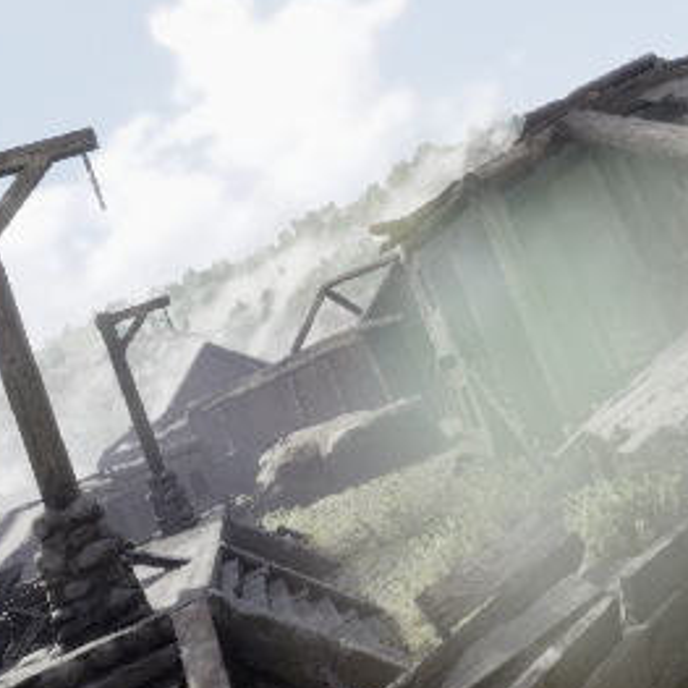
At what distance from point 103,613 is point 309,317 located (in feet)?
113

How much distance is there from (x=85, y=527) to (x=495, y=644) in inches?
161

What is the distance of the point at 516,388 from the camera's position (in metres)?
15.4

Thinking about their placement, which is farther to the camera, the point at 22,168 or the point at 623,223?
the point at 623,223

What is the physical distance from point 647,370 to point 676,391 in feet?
5.22

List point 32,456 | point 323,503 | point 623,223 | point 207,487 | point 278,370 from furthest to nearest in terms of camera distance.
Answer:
point 278,370 > point 207,487 > point 323,503 > point 623,223 > point 32,456

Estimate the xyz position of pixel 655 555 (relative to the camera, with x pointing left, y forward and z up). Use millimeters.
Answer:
(-1781, 4773, -1177)

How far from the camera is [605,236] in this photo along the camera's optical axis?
14380 mm

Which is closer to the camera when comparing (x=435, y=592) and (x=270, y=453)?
(x=435, y=592)

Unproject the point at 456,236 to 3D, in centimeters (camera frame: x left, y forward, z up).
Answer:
(-212, 1519, 203)

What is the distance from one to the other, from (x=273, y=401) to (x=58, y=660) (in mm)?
33151

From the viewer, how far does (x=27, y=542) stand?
26939 millimetres

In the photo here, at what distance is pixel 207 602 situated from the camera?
739 cm

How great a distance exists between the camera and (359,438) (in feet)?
90.6

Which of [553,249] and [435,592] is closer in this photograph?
[435,592]

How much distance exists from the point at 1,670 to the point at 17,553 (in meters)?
19.5

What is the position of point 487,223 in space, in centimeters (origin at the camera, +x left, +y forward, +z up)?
(-242, 1354, 203)

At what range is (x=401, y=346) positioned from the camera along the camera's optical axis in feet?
127

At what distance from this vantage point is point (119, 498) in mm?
28418

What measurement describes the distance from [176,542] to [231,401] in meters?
26.6

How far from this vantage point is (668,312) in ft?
43.5

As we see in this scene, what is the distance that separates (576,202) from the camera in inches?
586

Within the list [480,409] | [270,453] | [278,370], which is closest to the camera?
[480,409]
